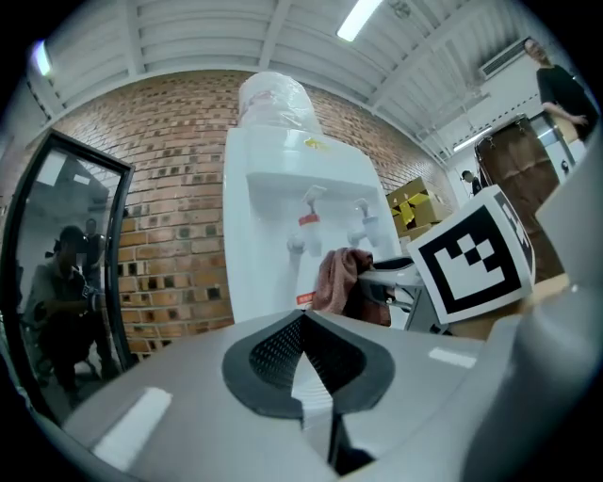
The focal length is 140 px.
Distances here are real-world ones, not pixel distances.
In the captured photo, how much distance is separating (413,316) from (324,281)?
106mm

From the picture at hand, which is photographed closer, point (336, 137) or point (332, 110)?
point (336, 137)

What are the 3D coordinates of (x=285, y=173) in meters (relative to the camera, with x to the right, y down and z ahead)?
(-0.020, -0.087, 0.176)

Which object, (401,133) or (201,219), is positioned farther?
(401,133)

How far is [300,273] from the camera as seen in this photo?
0.189m

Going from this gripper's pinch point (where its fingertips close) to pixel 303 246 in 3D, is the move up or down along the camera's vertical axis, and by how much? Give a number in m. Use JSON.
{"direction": "up", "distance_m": 0.045}

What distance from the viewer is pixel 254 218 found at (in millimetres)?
179

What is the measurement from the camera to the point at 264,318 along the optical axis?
89 mm

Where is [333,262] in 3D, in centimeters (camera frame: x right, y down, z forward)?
(4.3, 2.9, 18.2)

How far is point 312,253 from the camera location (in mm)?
154

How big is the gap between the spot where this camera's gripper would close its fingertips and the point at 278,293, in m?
0.072

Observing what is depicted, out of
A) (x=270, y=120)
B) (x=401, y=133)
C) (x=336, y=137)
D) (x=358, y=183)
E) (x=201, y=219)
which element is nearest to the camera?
(x=358, y=183)

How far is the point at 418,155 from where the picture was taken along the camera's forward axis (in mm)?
1819

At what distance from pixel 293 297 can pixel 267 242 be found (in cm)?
8.0

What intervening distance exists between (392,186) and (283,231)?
1.284m

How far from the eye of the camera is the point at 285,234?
0.637 ft

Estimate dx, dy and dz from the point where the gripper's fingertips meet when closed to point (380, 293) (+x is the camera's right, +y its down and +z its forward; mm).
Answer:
(76, 3, 23)

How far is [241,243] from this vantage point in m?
0.142

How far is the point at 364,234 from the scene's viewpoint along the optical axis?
219 mm

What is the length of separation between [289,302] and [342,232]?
0.462 ft

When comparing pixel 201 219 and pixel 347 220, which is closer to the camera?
pixel 347 220

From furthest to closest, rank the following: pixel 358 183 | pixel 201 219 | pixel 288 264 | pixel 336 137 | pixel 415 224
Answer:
pixel 336 137
pixel 415 224
pixel 201 219
pixel 358 183
pixel 288 264

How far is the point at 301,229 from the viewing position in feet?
0.517

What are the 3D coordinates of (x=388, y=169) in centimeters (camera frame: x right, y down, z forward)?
(82.6, -66.0, 112.8)

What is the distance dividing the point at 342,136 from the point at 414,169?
1246 millimetres

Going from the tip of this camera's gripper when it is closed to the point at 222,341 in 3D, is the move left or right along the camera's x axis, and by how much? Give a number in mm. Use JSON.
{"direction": "left", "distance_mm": 48}

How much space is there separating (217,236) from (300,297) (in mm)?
463
